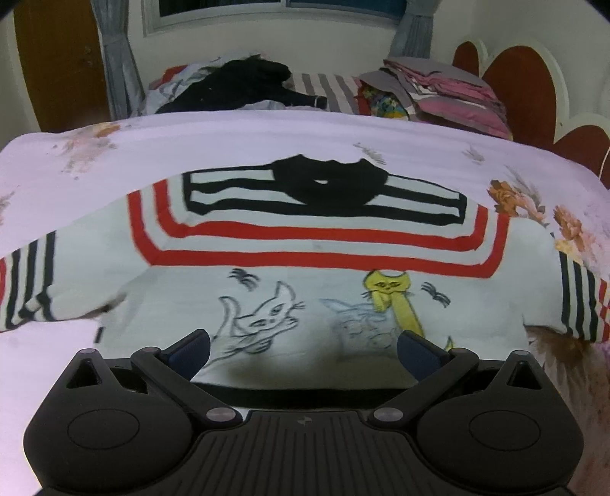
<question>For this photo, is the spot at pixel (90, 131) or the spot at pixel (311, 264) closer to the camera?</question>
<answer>The spot at pixel (311, 264)</answer>
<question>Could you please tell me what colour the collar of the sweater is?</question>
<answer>The collar of the sweater is black.</answer>
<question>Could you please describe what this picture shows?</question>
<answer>A white long-sleeved sweater with red and black stripes and cat drawings is spread out on a pale floral bedsheet, with a black gripper in the foreground and piles of fabric in the background.</answer>
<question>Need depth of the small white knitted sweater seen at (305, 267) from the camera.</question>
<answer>277 millimetres</answer>
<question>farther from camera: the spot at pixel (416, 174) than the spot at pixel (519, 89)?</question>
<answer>No</answer>
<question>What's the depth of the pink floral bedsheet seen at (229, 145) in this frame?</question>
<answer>404 millimetres</answer>
